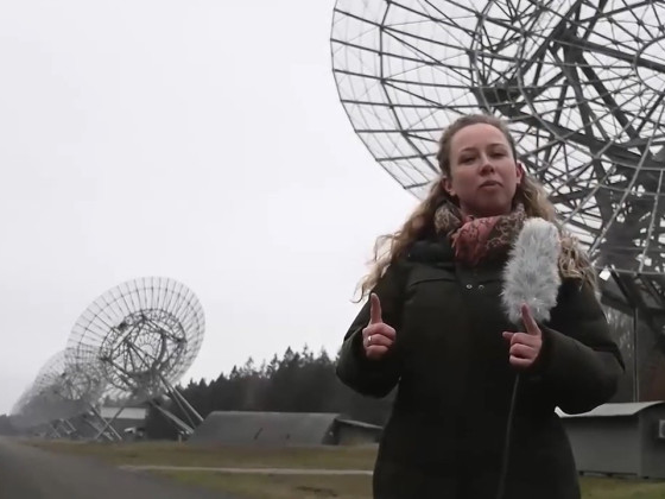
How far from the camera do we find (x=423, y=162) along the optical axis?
22909mm

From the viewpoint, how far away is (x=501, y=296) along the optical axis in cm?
220

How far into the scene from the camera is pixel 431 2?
22221 millimetres

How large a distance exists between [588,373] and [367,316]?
0.63 meters

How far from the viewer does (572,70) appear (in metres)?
22.5

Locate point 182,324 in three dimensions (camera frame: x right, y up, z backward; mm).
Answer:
(-8727, -4381, -53583)

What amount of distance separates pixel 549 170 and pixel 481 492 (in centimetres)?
2093

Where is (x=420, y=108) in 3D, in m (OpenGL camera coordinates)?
(2.21, 3.52, -23.02)

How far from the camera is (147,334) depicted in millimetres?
55816

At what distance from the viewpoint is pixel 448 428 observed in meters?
2.21

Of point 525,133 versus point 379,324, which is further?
point 525,133

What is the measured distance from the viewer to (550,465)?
2.21 metres

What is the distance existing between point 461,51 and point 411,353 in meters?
21.2

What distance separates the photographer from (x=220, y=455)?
40.9 metres

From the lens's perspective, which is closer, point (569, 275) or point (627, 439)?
point (569, 275)

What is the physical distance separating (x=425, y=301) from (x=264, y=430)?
225 ft

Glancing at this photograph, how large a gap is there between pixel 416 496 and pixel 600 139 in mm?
21471

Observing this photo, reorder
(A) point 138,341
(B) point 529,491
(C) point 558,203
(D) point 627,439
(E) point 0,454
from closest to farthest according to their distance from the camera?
(B) point 529,491
(C) point 558,203
(D) point 627,439
(E) point 0,454
(A) point 138,341

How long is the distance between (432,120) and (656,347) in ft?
55.4

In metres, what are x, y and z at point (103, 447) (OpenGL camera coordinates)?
(-13.61, -11.77, -54.92)

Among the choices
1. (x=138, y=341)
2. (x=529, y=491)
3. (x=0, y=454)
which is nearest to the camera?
(x=529, y=491)

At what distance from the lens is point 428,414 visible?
225 cm

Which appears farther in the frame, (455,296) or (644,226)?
(644,226)
